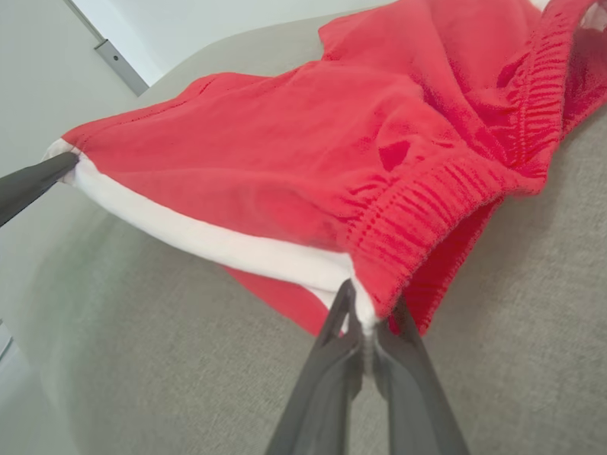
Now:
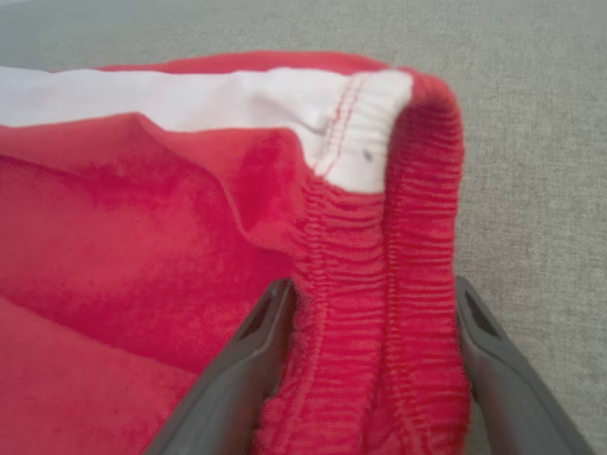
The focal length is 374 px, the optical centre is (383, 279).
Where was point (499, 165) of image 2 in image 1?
[595, 159]
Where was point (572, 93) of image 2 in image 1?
out of view
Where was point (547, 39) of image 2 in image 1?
out of view
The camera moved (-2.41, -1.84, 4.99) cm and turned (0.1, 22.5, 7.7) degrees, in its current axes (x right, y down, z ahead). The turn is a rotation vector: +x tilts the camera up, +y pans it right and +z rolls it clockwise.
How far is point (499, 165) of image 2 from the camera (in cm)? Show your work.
Same point in image 1: (595, 159)
Lens distortion: small
Corrected for the turn = (595, 159) rotated by (-0.1, -22.5, -7.7) degrees = (414, 159)
Parallax in x = 414 - 499 = -85 px
Pixels from centre = 414 - 383 = 31 px
Depth = (focal length × move right - pixels from centre × move ahead) / parallax = (374 × (-2.41) - 31 × 4.99) / (-85) = (-901.34 - 154.69) / (-85) = -1056.03 / (-85) = 12.4 cm
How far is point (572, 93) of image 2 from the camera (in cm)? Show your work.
Same point in image 1: out of view, so can't triangulate
Depth by eye ≈ 14.4 cm
